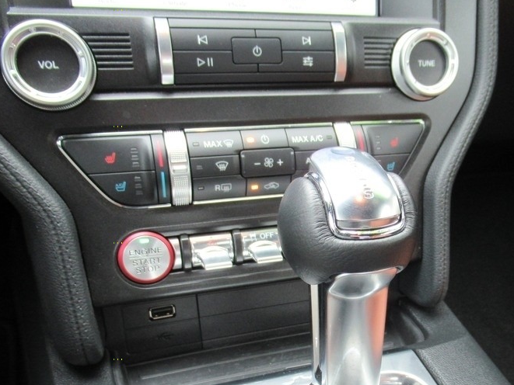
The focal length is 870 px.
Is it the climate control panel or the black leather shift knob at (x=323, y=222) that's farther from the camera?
The climate control panel.

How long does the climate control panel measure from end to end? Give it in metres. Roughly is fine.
0.20 meters.

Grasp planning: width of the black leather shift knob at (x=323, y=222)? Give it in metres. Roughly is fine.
0.06 meters.

